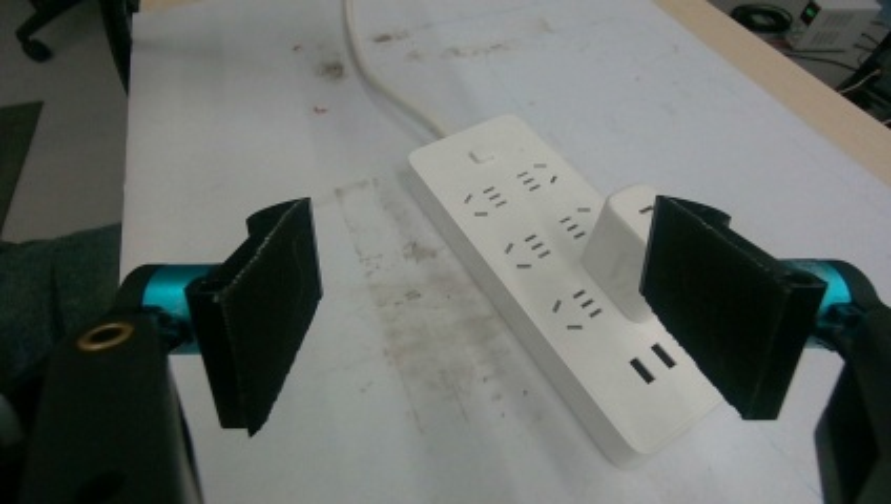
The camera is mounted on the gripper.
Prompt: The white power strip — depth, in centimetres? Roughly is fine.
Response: Around 25 cm

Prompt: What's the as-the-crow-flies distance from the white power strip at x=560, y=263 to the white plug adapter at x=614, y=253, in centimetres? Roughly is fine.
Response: Around 4 cm

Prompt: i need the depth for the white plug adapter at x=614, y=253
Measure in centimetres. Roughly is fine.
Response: Around 22 cm

